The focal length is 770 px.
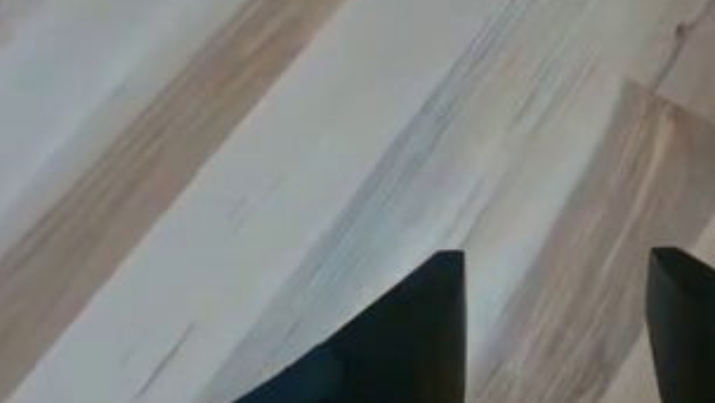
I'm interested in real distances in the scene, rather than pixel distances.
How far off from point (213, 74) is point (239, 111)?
0.02 m

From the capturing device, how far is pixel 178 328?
0.733 ft

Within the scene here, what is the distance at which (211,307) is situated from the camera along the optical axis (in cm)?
22.3

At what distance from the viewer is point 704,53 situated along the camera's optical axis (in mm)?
213

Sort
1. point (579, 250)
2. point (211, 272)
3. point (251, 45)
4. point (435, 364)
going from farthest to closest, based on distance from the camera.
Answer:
point (251, 45) → point (211, 272) → point (579, 250) → point (435, 364)

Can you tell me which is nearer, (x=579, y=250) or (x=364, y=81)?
(x=579, y=250)

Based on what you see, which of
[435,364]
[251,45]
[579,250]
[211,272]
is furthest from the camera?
[251,45]

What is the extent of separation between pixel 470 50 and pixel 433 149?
35 mm

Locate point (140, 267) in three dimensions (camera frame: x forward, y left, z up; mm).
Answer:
(232, 60, -18)

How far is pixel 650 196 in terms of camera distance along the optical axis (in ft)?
0.67

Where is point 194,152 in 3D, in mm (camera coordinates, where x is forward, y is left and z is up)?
(241, 48, 15)

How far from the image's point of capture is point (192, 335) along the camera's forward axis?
22.2 centimetres

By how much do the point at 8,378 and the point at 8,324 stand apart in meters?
0.01

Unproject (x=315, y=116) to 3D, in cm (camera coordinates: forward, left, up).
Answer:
(23.6, 1.2, 2.6)

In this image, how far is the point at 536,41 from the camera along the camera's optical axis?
0.746ft

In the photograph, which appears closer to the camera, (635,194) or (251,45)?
(635,194)

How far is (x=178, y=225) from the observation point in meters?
0.23

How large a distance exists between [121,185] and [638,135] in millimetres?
153

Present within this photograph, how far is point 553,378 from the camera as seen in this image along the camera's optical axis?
194 mm

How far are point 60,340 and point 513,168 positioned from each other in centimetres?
13.4

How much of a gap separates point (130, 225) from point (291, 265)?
51 mm

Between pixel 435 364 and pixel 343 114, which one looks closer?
pixel 435 364

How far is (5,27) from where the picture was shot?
0.28 meters
